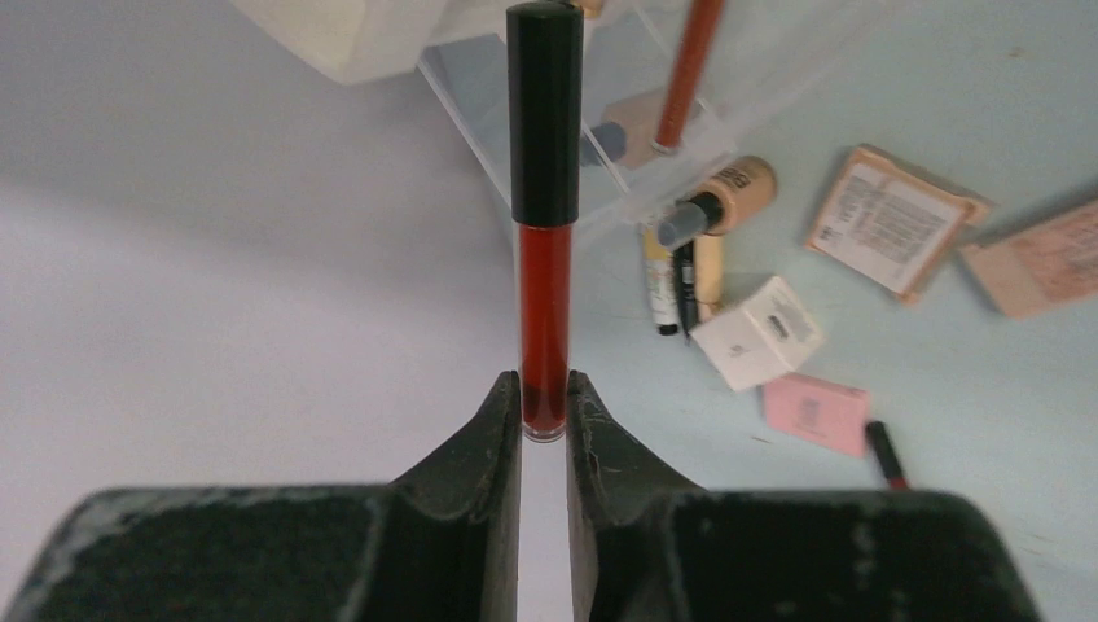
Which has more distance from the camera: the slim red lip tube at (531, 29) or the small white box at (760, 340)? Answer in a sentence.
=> When the small white box at (760, 340) and the slim red lip tube at (531, 29) are compared by camera distance, the farther is the small white box.
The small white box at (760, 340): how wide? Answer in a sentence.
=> The real-world width of the small white box at (760, 340) is close to 7.1 cm.
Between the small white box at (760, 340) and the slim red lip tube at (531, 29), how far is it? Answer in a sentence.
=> Measured in 3D, the distance from the slim red lip tube at (531, 29) to the small white box at (760, 340) is 31.3 cm.
